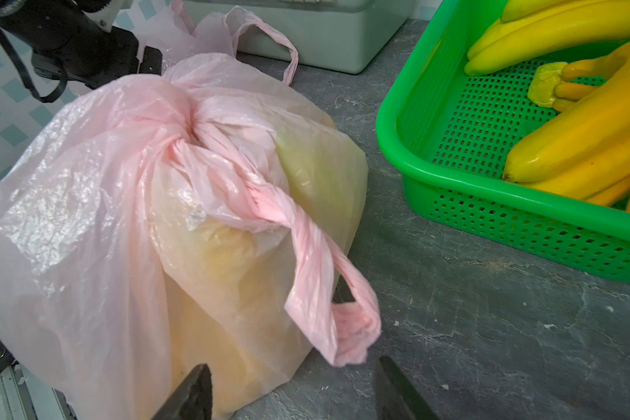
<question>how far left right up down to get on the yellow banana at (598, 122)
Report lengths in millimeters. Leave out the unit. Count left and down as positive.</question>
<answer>[-217, -68]</answer>
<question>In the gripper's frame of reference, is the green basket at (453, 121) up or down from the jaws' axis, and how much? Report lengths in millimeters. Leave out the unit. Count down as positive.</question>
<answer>-54</answer>
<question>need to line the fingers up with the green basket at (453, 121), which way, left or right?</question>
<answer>right</answer>
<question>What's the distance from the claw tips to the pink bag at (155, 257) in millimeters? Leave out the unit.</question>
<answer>81</answer>
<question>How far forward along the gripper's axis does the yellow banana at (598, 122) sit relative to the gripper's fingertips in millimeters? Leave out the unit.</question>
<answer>141</answer>
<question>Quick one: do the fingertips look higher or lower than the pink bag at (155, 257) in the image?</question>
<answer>lower</answer>
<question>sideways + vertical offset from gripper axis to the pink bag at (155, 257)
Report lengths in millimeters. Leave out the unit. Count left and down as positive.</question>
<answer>[64, -21]</answer>
